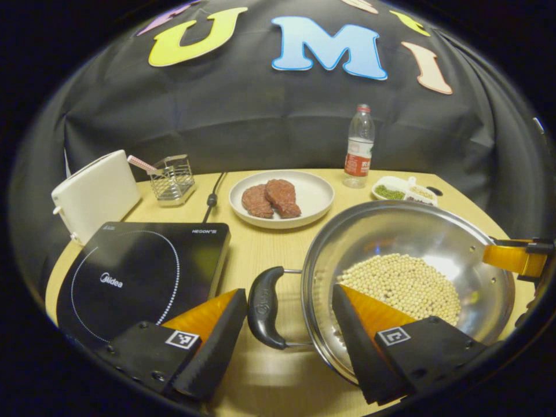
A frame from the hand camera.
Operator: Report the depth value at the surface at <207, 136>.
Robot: 48.4 centimetres
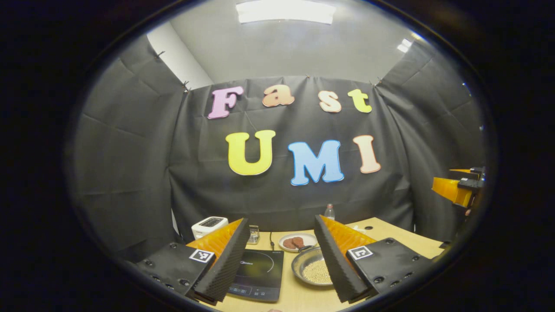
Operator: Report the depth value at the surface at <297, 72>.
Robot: 228.3 centimetres
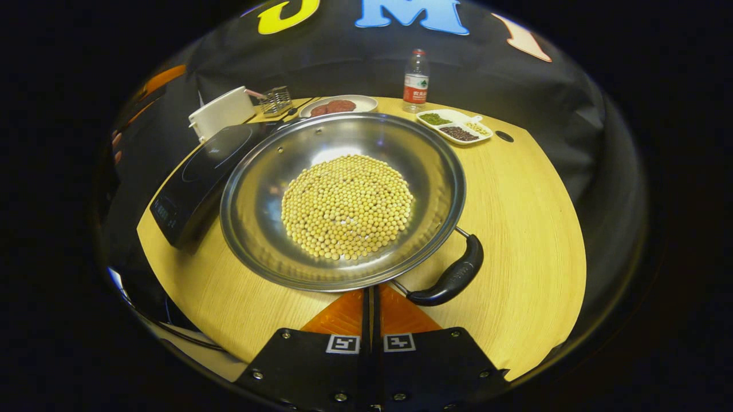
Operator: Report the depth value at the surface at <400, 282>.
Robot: 17.2 centimetres
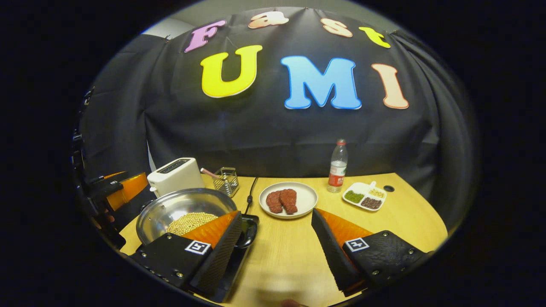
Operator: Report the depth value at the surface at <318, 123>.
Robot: 55.8 centimetres
